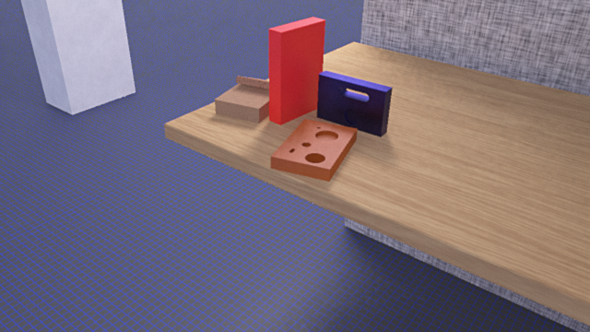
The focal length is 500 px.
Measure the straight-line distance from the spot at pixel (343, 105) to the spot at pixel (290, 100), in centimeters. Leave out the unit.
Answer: 9
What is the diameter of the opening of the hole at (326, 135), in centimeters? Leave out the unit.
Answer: 4
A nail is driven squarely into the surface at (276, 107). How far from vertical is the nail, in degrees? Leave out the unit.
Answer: 90
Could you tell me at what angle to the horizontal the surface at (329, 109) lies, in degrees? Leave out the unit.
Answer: 90
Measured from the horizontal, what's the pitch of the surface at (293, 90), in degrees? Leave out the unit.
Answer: 90
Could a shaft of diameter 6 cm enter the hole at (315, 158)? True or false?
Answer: False.
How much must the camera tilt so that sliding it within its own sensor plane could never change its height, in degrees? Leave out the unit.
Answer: 59
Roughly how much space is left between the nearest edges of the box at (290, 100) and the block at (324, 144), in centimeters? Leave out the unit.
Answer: 4
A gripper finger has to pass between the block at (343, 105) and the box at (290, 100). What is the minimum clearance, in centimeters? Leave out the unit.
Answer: 2
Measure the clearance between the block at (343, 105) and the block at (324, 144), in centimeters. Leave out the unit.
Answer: 3
